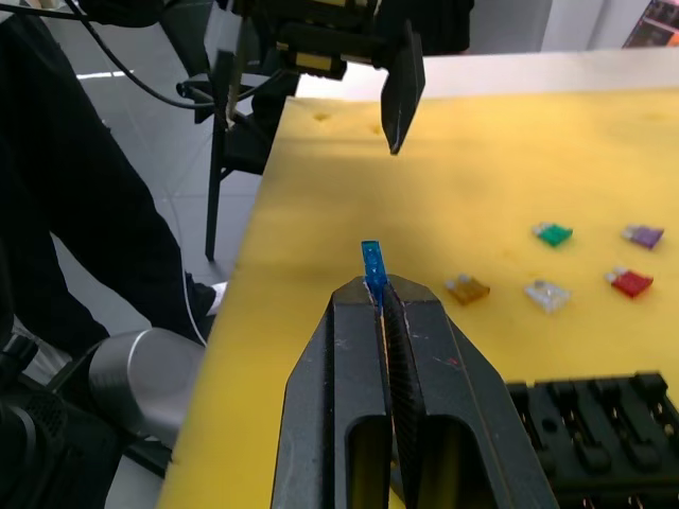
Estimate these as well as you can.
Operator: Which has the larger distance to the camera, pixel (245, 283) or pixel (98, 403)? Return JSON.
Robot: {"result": "pixel (98, 403)"}
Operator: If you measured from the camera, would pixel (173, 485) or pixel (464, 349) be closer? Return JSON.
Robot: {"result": "pixel (464, 349)"}
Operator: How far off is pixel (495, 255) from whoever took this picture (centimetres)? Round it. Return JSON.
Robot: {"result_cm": 25}
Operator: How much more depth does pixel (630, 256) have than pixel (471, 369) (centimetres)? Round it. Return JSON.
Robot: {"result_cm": 18}
